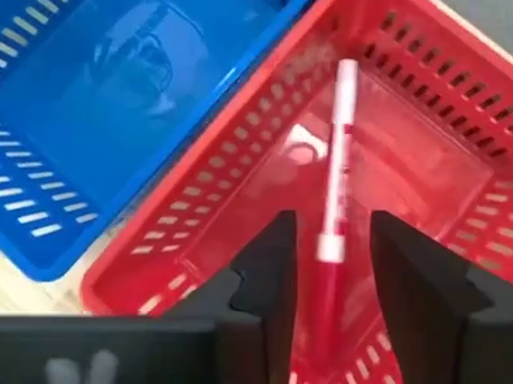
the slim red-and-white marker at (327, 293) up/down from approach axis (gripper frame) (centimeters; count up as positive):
-6.3
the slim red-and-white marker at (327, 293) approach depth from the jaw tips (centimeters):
5.1
